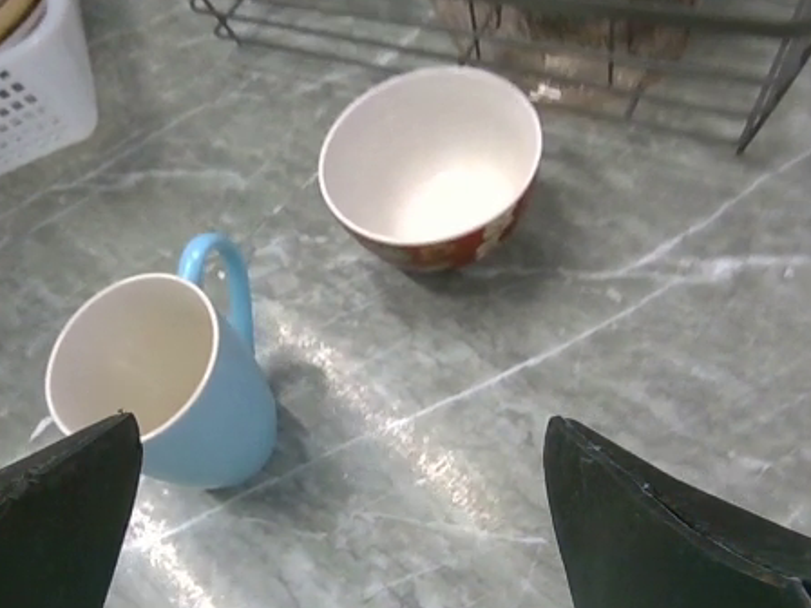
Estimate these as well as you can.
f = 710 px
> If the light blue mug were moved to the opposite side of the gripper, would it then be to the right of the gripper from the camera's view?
yes
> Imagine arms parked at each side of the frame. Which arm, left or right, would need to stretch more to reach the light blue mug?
right
